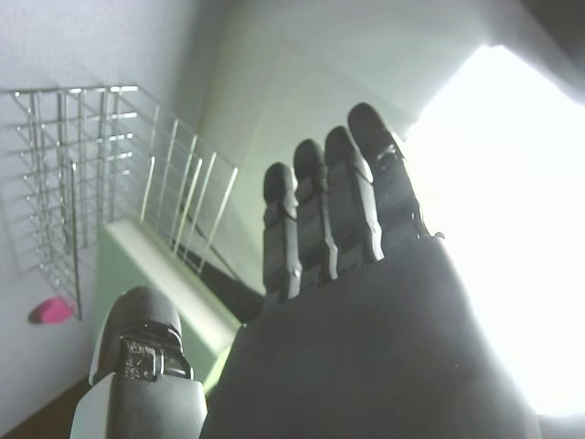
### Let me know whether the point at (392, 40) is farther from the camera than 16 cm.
yep

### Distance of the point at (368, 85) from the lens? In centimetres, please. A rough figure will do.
36 cm

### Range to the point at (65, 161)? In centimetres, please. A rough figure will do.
29 cm

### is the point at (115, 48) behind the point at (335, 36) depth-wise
nope

